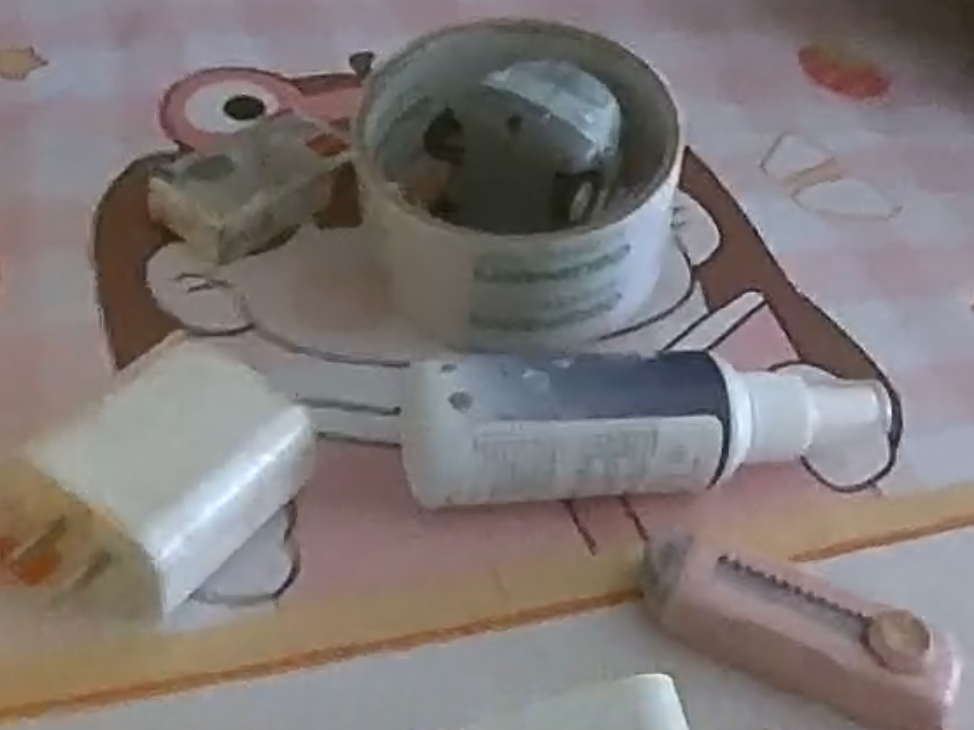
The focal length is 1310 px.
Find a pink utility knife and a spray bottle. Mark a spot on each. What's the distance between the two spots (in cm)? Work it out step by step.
Pink utility knife: at (810, 638), depth: about 27.8 cm
Spray bottle: at (608, 428), depth: about 28.5 cm
Difference in the image plane: about 6.3 cm
Depth difference = 28.5 - 27.8 = 0.7 cm
Straight-line distance = sqrt(difference in the image plane^2 + depth difference^2) = sqrt(6.3^2 + 0.7^2) = 6.3 cm
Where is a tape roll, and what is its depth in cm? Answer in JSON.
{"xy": [529, 191], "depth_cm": 31.2}
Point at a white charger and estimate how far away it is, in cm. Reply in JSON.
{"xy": [170, 506], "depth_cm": 24.6}
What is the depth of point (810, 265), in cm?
39.5
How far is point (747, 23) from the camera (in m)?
0.500
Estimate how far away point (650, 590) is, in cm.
28.8
